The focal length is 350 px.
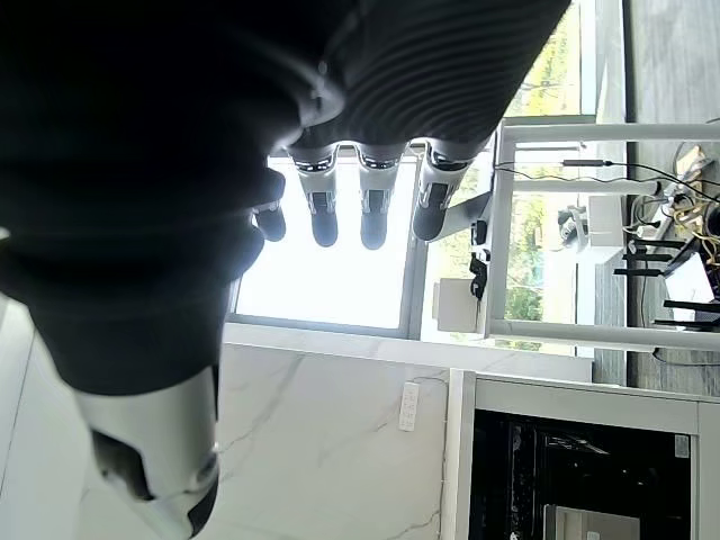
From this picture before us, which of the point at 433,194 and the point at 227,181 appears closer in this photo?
the point at 227,181

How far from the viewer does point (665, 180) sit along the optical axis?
1369mm

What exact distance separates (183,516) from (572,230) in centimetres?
199.2

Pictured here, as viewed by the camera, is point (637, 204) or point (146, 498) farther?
point (637, 204)

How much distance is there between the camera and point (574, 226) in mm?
1680

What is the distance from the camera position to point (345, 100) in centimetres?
7.1

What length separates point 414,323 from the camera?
80.80 inches

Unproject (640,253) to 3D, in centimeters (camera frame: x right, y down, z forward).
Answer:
(116.4, -13.9, 139.1)

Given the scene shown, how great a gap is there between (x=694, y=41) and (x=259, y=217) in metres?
1.887

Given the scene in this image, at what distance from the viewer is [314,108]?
2.43 inches

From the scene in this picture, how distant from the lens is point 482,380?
1.123 metres

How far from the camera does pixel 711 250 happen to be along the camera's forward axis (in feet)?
3.554

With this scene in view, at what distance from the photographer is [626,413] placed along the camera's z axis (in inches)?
40.56

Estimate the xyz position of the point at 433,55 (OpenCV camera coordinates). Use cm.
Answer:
(1.6, -4.1, 6.2)

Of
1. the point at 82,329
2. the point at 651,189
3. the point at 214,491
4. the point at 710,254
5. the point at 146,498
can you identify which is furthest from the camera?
the point at 651,189

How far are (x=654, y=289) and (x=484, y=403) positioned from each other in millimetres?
889

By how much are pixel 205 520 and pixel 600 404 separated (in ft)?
4.152

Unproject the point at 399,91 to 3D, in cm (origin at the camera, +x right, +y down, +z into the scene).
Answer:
(1.1, -4.0, 7.2)

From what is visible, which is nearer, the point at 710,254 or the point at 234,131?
the point at 234,131

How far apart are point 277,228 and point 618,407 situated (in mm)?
1242

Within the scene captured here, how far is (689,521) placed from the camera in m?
0.946

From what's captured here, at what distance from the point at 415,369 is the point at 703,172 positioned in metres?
1.244

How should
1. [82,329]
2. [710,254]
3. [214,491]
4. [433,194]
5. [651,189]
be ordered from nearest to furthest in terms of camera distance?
[82,329] → [214,491] → [433,194] → [710,254] → [651,189]
